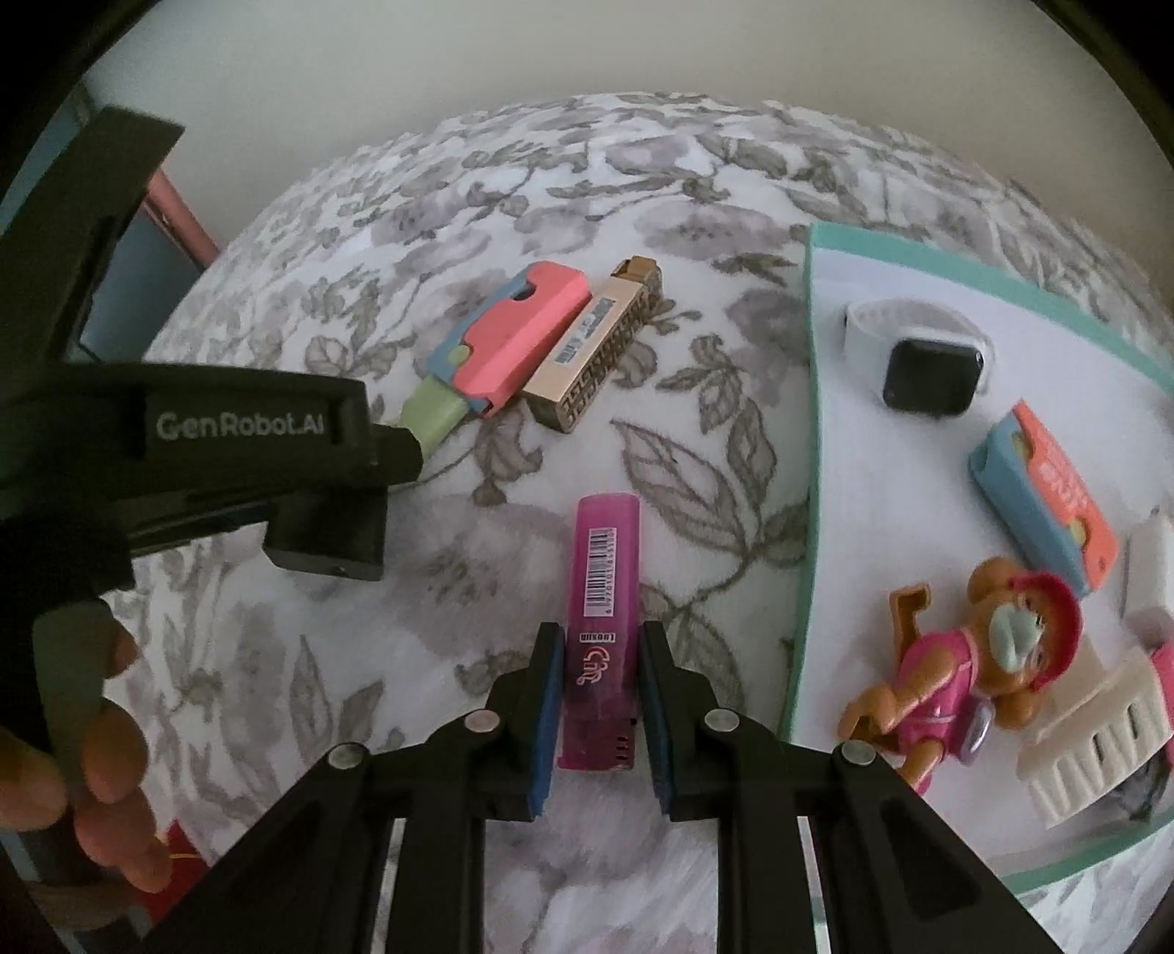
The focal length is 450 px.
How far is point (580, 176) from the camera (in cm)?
23.6
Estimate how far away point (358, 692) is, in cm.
13.9
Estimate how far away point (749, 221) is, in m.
0.189
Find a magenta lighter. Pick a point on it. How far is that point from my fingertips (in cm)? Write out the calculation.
Where the fingertips would meet: at (598, 641), depth: about 12.9 cm
Magenta lighter: at (601, 704), depth: about 10.4 cm
Ahead = object depth - fingertip depth = 10.4 - 12.9 = -2.5 cm
Right of the fingertips: about 0.0 cm
Down from the fingertips: about 0.9 cm
Straight-line distance = sqrt(ahead^2 + right^2 + down^2) = sqrt((-2.5)^2 + 0.0^2 + 0.9^2) = 2.7 cm
